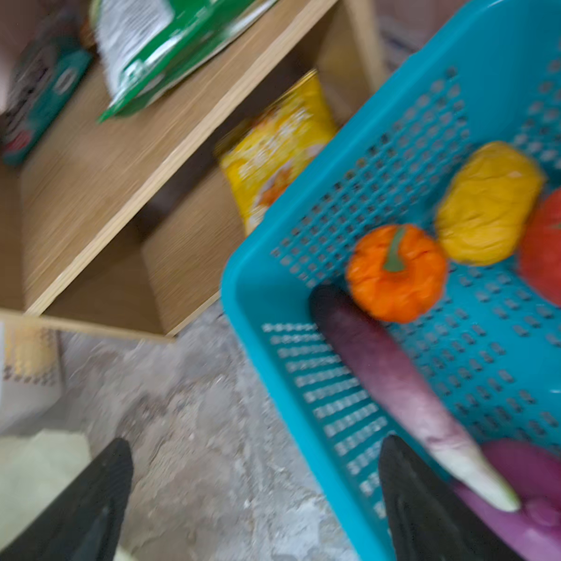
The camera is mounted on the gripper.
1. If the robot finishes with the purple eggplant at column 554, row 504 and moves on to the purple-white radish at column 399, row 388, is its sideways motion in the image to the right or left? Format: JSON
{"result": "left"}
2. Which piece, left or right, would the purple eggplant at column 554, row 504 land in if the picture were sliced top to bottom at a point between the purple-white radish at column 399, row 388 and the purple eggplant at column 554, row 504? Format: JSON
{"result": "right"}
3. Plotting raw top-origin pixel (x, y) centers on a standard y-up chart, which point sits nearer the chart's top, the purple eggplant at column 554, row 504 or the purple-white radish at column 399, row 388? Format: JSON
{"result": "the purple eggplant"}
